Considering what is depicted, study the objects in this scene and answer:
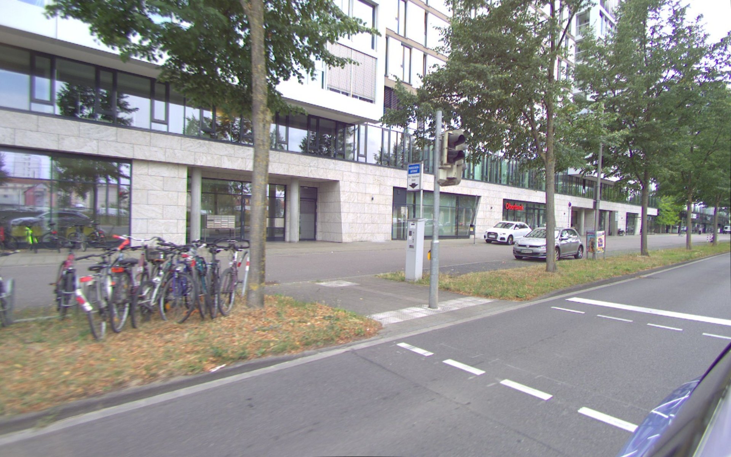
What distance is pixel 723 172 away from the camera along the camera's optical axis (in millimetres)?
28679

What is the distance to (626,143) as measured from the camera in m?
16.6

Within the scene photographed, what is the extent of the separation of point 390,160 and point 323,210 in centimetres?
709

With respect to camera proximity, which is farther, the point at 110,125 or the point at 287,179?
the point at 287,179

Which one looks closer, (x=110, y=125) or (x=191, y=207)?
(x=110, y=125)

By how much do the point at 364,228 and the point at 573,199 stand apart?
31.3 meters

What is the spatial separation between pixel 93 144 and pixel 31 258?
5137mm

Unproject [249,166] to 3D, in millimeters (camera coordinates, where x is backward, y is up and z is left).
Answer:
(-18860, 2736, 5532)

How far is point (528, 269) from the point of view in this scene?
11.5m

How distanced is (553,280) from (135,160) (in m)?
16.3

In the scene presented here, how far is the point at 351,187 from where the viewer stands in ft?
75.3

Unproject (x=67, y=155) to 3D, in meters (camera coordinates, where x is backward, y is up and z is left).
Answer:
(-14.72, 2.58, 11.41)

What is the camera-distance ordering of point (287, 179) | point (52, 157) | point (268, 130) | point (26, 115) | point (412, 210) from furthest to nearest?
point (412, 210) > point (287, 179) > point (52, 157) > point (26, 115) > point (268, 130)

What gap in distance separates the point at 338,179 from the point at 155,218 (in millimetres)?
9971

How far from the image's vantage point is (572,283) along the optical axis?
937cm

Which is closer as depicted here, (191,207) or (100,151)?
(100,151)

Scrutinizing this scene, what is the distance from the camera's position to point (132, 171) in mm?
15946

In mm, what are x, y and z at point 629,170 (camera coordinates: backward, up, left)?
(-16389, 2241, -11679)

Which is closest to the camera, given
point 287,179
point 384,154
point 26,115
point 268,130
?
point 268,130

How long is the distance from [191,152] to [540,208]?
33.5m

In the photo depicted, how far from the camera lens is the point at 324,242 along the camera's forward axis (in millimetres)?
22022

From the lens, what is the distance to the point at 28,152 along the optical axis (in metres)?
14.0

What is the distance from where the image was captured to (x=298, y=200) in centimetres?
2316
